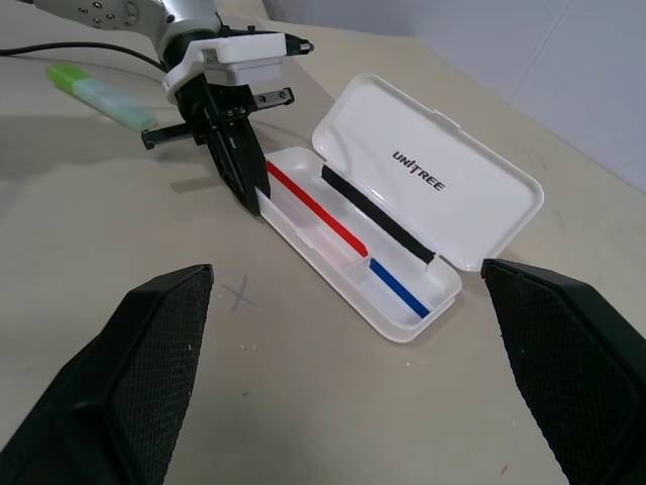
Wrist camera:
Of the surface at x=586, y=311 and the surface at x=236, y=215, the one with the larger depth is the surface at x=236, y=215.
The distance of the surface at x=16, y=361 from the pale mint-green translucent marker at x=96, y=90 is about 27.9 centimeters.
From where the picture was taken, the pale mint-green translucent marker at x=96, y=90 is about 37.9 centimeters away.
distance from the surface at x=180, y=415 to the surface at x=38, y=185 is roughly 28.2 centimeters
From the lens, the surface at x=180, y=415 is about 8.0 centimeters away.
